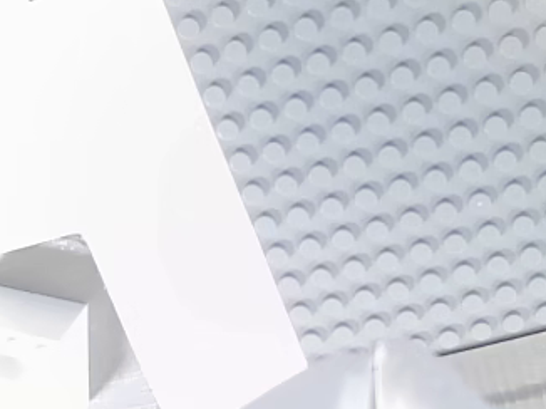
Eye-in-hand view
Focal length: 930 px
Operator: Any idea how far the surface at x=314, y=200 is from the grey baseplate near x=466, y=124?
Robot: approx. 3.9 cm
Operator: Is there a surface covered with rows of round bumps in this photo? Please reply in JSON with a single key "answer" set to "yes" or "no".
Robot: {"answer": "yes"}
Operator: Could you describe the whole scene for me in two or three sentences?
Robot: A pale grey plate covered in rows of round studs fills the upper right, and a smooth, bright white surface runs diagonally beside it on the left. A white, blocky object sits in the lower left corner. At the bottom edge, a pale, blurry shape that is probably part of the gripper pokes into view.
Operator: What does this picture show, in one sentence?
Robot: It is a bright close-up of a light grey studded plate next to a plain white surface, with a white blocky object in the lower left corner.
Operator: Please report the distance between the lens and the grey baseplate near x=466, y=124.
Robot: approx. 19.6 cm
